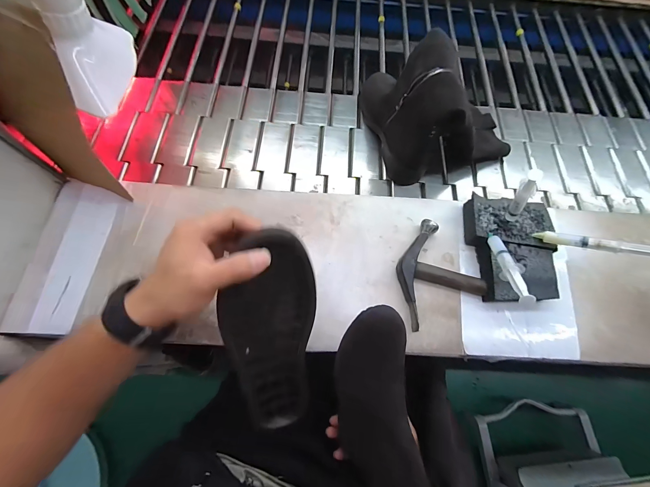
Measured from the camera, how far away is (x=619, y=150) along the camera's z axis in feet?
2.053

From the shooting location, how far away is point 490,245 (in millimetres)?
411

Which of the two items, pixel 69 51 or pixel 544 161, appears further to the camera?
pixel 544 161

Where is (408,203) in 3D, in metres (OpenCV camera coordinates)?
(0.142, -0.069, 0.481)

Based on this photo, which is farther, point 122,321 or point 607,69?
point 607,69

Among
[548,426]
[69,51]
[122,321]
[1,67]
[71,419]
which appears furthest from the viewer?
[548,426]

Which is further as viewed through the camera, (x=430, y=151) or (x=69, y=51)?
(x=430, y=151)

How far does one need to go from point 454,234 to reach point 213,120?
527mm

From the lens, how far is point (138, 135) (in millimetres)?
578

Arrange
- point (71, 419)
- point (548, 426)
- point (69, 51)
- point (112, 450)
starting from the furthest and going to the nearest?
point (548, 426) > point (112, 450) > point (69, 51) > point (71, 419)

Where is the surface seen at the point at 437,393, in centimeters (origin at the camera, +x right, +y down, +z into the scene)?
(18.7, 24.9, 46.9)

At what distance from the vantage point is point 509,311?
42.4 cm

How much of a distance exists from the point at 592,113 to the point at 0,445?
1115 mm

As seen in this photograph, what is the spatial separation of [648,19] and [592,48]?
26.0 centimetres

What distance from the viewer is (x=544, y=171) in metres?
0.602

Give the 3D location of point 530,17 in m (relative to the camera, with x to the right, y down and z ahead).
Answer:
(0.585, -0.644, 0.801)

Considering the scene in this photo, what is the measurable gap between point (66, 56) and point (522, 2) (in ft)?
3.601

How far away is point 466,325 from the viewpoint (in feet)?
1.354

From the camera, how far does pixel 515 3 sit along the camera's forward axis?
808 millimetres

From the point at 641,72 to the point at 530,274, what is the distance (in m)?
0.837

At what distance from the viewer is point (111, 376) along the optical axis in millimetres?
295

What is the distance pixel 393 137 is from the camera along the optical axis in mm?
523

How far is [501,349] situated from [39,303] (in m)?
0.651
